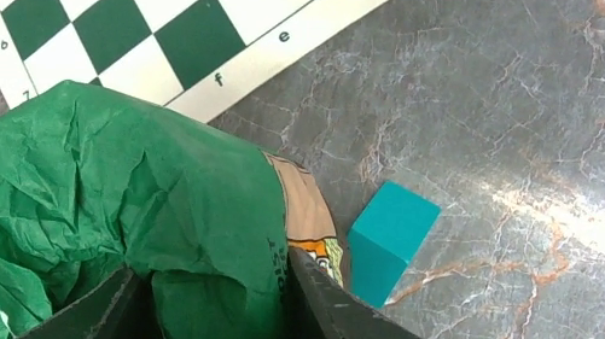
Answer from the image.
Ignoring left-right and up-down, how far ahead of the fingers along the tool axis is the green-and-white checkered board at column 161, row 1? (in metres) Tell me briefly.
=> I'd say 0.165 m.
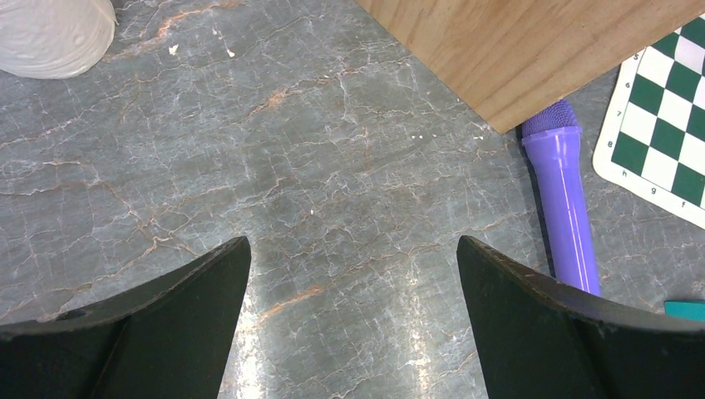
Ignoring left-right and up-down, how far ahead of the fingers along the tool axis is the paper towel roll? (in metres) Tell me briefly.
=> I'd say 0.171 m.
